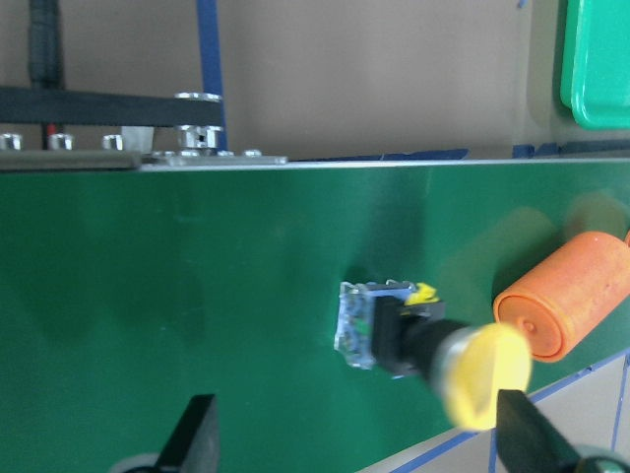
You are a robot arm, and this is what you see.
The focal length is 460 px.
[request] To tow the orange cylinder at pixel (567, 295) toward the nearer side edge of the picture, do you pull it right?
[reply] Yes.
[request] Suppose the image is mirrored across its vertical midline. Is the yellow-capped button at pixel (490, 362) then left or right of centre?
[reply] Left.
